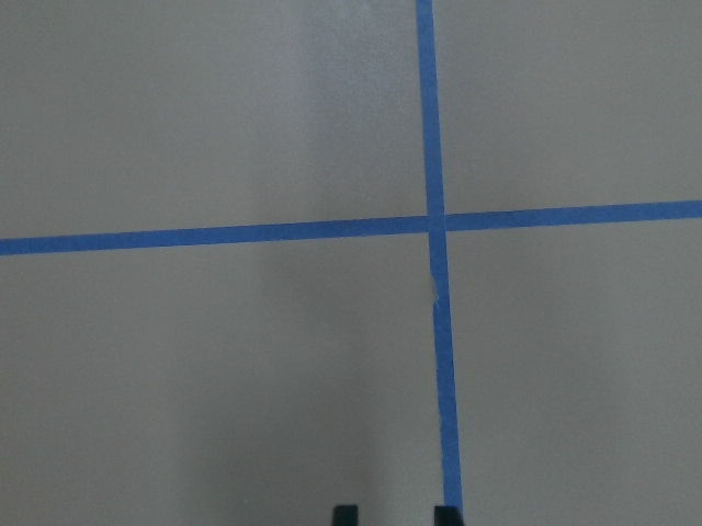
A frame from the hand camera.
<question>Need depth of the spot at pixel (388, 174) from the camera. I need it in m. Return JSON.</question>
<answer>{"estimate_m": 0.298}</answer>
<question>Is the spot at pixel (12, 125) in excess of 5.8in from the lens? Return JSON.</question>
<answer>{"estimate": true}</answer>
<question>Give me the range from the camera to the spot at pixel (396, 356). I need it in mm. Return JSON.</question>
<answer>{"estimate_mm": 286}</answer>
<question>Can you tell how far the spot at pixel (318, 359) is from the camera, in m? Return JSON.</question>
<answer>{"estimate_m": 0.289}</answer>
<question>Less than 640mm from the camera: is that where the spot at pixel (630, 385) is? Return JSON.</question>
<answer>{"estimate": true}</answer>
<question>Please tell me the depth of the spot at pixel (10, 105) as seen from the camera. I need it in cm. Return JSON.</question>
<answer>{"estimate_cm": 31.7}</answer>
